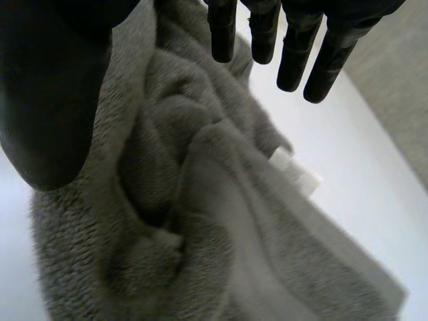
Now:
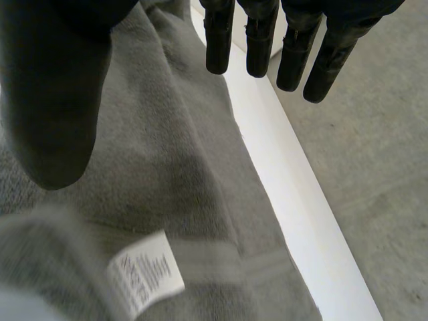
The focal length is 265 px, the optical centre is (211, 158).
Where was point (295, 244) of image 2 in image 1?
[405, 260]
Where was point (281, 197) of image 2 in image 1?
[379, 206]
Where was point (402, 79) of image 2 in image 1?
out of view
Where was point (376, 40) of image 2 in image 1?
out of view
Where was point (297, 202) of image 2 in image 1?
[398, 209]
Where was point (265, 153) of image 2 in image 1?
[352, 156]
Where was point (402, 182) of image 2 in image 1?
out of view
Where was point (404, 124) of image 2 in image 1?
out of view
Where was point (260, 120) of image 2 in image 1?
[340, 118]
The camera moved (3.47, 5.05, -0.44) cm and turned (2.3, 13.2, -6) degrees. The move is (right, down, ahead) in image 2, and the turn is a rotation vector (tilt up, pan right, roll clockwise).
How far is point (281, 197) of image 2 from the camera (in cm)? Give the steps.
Same point in image 1: (379, 206)
Lens distortion: small
Without the rotation = (379, 206) rotated by (-2.3, -13.2, 6) degrees = (299, 224)
Shift in y = 224 - 197 = 27 px
Pixels from centre = 224 - 158 = 66 px
Depth = (focal length · move down - pixels from centre · move ahead) / shift = (265 · 5.05 - 66 · (-0.44)) / 27 = (1338.25 - (-29.04)) / 27 = 1367.29 / 27 = 50.6 cm
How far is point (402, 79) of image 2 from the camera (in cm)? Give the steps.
Same point in image 1: out of view, so can't triangulate
Depth by eye ≈ 62.5 cm
